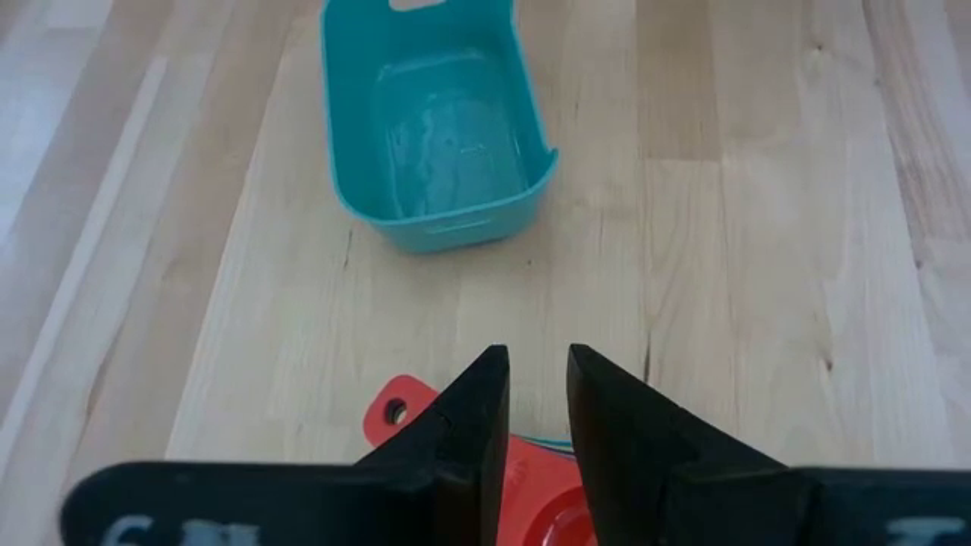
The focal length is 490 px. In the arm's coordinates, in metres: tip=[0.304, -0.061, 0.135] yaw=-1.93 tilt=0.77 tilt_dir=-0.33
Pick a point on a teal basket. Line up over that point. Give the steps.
Teal basket: at (443, 158)
Spot straight below the gripper: (522, 436)
Gap right in the picture ≈ -0.042 m
Gap up in the picture ≈ 0.158 m
Picture right, in the arm's axes = (cos(yaw), sin(yaw)) = (cos(-1.93), sin(-1.93)) = (-0.352, -0.936)
Picture up, in the arm's axes = (-sin(yaw), cos(yaw)) = (0.936, -0.352)
Move = gap right * picture right + gap up * picture up = -0.042 * (-0.352, -0.936) + 0.158 * (0.936, -0.352) = (0.163, -0.016) m
Target = tip + move = (0.304, -0.061) + (0.163, -0.016) = (0.467, -0.077) m
Distance to move = sqrt(0.163^2 + (-0.016)^2) = 0.164 m
Already lined up (within 0.02 m)? 0.164 >= 0.02, so no
